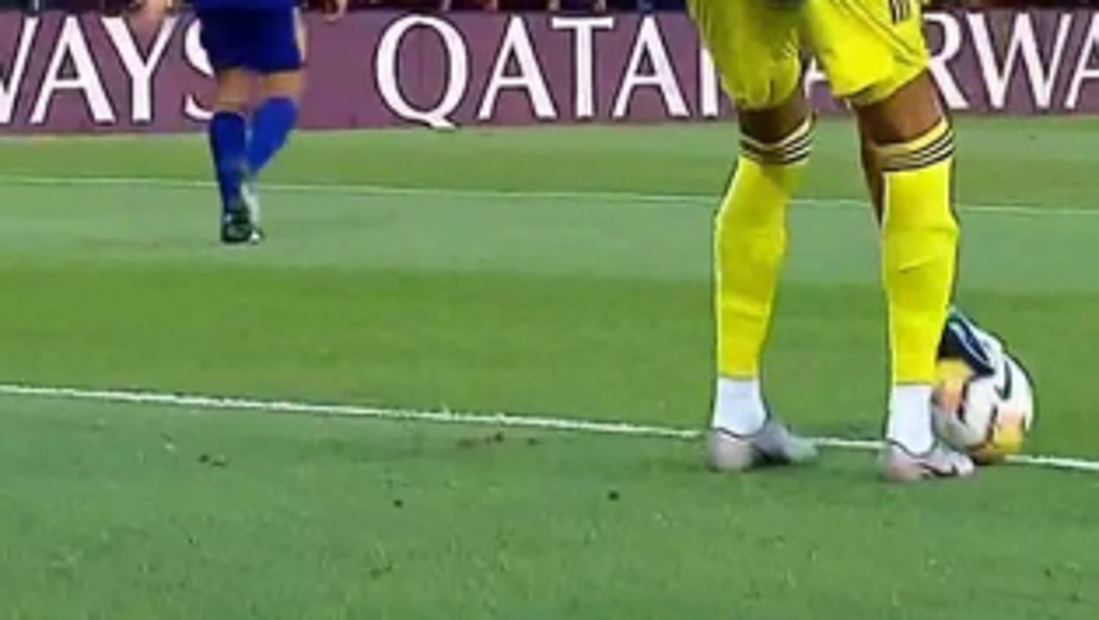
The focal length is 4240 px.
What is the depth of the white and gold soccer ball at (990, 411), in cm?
900.0
